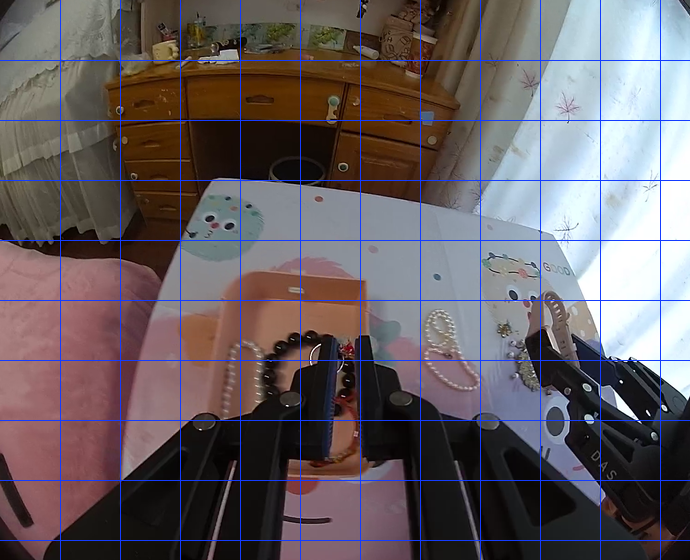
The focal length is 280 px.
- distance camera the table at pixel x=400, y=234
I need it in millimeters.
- 392mm
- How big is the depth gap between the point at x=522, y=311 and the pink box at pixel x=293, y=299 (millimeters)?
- 53mm
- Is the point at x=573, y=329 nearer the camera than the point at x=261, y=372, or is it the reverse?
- the point at x=261, y=372
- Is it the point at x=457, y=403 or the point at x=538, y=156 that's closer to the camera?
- the point at x=457, y=403
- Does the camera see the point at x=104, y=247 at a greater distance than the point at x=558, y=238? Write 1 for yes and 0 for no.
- 1
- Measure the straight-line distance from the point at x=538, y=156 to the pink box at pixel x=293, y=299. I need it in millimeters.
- 575mm
